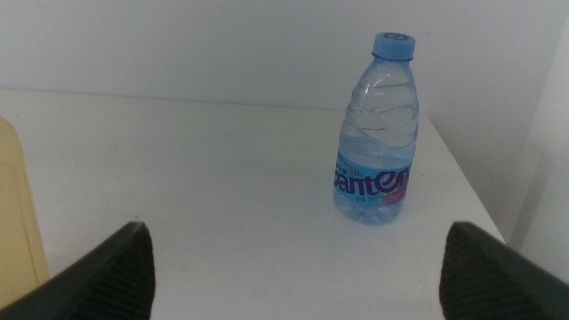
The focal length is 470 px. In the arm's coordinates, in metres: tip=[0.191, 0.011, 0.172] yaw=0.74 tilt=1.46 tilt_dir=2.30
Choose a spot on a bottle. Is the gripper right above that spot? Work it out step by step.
Bottle: pixel (379, 127)
Where the gripper would land: below the picture
Offset right in the picture ≈ 0.083 m
Offset up in the picture ≈ 0.241 m
Picture right, in the arm's axes = (cos(yaw), sin(yaw)) = (cos(0.74), sin(0.74)) = (0.738, 0.674)
Picture up, in the arm's axes = (-sin(yaw), cos(yaw)) = (-0.674, 0.738)
Move = offset right × picture right + offset up × picture up = 0.083 × (0.738, 0.674) + 0.241 × (-0.674, 0.738) = (-0.101, 0.234) m
Target = tip + move = (0.191, 0.011) + (-0.101, 0.234) = (0.090, 0.245) m
Length of the move = √((-0.101)² + 0.234²) = 0.255 m
Lined up (within 0.02 m)? 0.255 ≥ 0.02, so no
